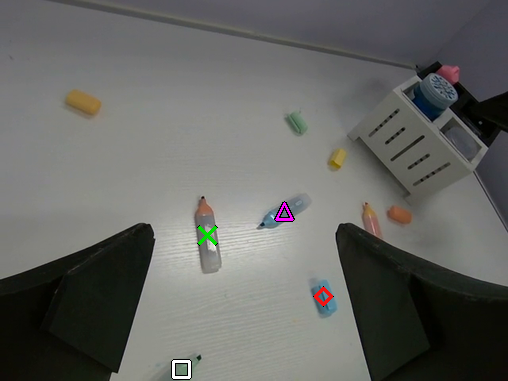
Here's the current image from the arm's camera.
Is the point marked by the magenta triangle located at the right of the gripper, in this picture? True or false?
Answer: True
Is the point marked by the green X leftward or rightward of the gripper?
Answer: Left, as far as I can tell.
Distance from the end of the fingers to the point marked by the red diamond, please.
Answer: Estimated at 0.318 meters.
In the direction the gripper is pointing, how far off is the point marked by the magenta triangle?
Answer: The point marked by the magenta triangle is 0.194 meters ahead.
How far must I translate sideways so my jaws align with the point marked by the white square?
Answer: My estimate is 0.075 meters left.
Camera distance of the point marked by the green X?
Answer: I'd say 0.405 meters.
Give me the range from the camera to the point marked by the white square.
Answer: 0.332 meters, roughly.
